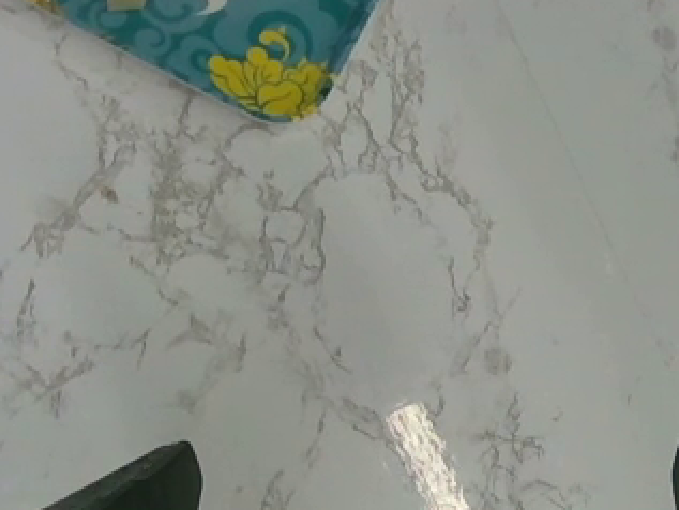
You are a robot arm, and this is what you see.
Question: If I'm looking through this camera, how far away is pixel <566, 127> in cm? Just the number.
Answer: 40.3

Question: So how far is pixel <566, 127> from pixel <363, 423> in cm? Just the number.
Answer: 17.3

Question: How long would a straight line from pixel <217, 204> to pixel <551, 146> be in cm? Just the number.
Answer: 15.8

Question: What's the depth to pixel <217, 204> in cm? Just the number.
Answer: 36.2

Question: Tell me the distance from the camera to pixel <502, 433>. Report lengths in cm. Just the number.
Answer: 35.9

Question: What's the distance to pixel <485, 427> from the camera position in cm? Just the number.
Answer: 35.8

